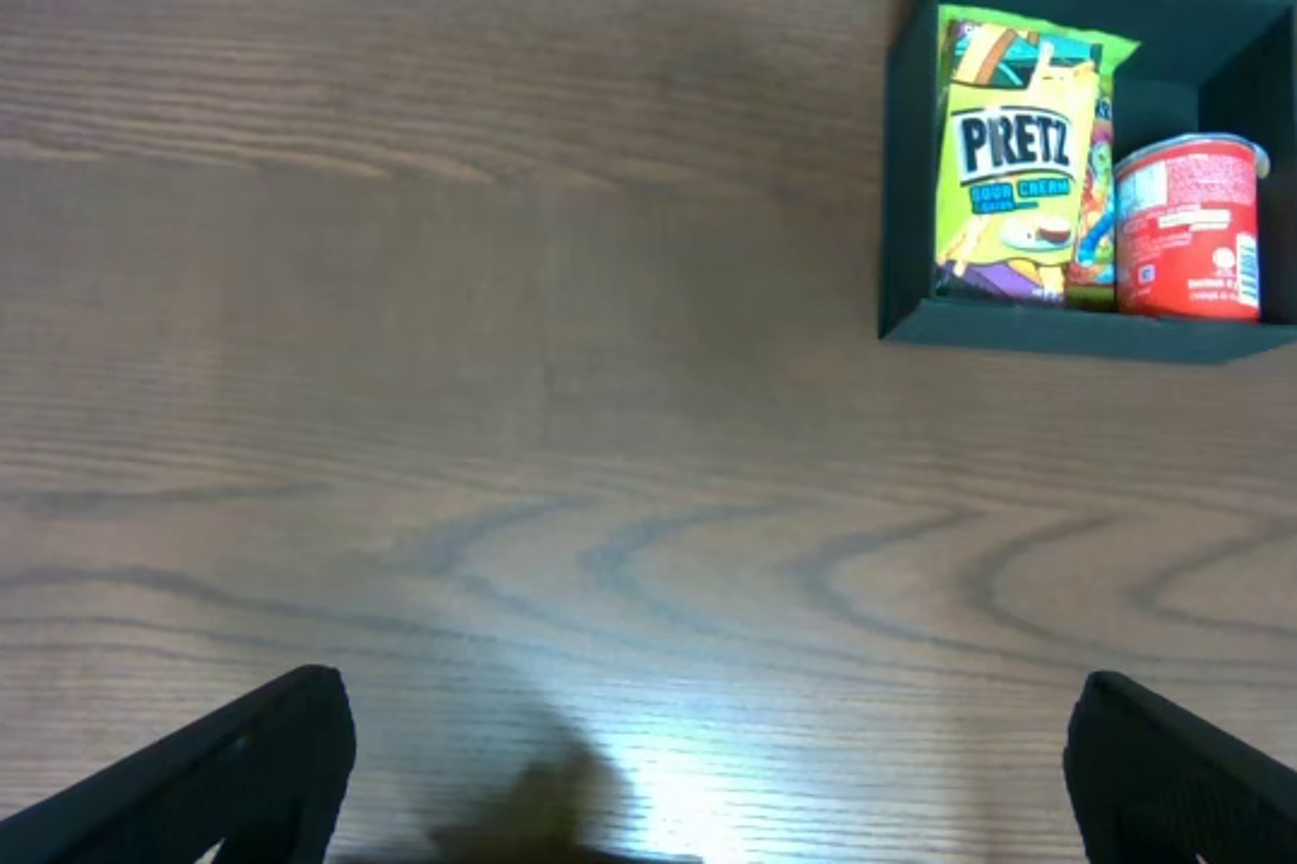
* **est. length of the can at (1187,244):** 9.6 cm.
